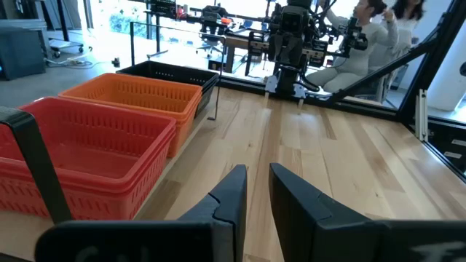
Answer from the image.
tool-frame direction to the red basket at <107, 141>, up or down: down
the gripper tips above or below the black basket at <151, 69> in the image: below
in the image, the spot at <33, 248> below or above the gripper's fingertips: below
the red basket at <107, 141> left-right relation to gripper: left
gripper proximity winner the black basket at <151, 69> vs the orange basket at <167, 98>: the orange basket
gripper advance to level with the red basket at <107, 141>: 17.0 centimetres
